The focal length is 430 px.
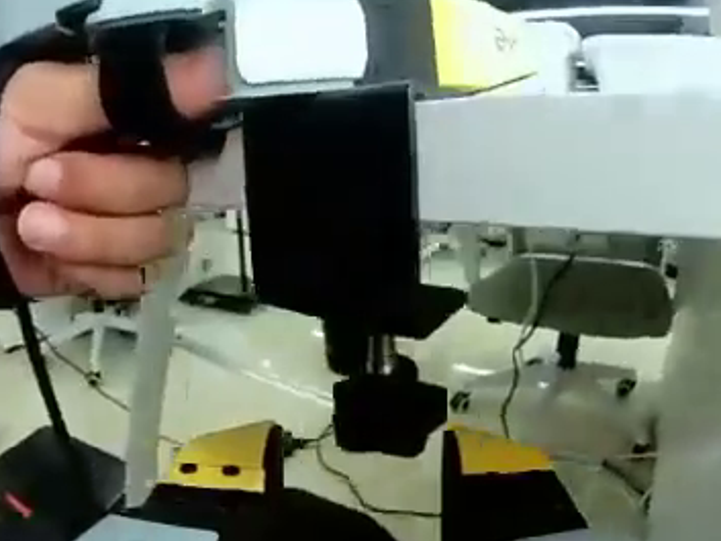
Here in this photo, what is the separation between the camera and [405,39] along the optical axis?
100 millimetres

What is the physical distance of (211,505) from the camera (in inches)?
2.81

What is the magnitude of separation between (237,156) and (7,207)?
73mm

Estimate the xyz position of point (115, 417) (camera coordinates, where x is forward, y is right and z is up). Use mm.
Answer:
(1155, -770, -488)

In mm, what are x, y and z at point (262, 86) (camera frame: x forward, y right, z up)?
(90, -23, 41)

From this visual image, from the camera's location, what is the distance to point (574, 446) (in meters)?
0.986

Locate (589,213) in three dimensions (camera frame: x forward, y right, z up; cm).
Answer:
(6.7, 4.0, 0.9)

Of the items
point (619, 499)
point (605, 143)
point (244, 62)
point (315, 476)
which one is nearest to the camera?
point (605, 143)

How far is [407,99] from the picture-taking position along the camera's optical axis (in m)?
0.079

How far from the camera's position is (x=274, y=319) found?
200.0cm

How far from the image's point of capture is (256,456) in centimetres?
9.0

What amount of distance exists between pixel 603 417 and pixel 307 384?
3.143ft

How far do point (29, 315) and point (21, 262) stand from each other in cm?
90.1

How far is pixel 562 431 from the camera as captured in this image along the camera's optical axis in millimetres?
1053

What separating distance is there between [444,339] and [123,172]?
1666 mm

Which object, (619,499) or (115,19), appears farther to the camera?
(619,499)

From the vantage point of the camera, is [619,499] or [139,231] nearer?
[139,231]

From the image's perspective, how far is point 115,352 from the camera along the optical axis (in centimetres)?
154.0

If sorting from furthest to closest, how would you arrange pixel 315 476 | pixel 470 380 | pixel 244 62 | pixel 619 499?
pixel 470 380 → pixel 315 476 → pixel 619 499 → pixel 244 62

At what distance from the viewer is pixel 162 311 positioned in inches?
24.76

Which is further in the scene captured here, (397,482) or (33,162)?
(397,482)

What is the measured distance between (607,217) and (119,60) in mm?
109

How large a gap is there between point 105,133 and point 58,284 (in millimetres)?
53
